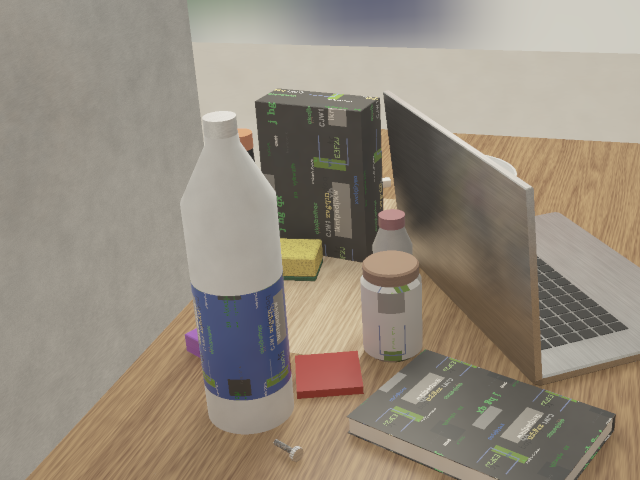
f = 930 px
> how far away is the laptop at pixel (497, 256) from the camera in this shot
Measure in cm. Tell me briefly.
Somewhere near 95.4 cm.
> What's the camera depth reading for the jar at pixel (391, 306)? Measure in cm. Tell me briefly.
The camera is 97.3 cm from the jar at pixel (391, 306).
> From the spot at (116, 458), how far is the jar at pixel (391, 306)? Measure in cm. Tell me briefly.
About 31.5 cm.
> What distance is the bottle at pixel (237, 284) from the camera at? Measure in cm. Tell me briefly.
Around 84.0 cm.
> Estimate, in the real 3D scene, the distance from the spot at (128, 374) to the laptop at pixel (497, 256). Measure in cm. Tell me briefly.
Roughly 41.9 cm in a straight line.
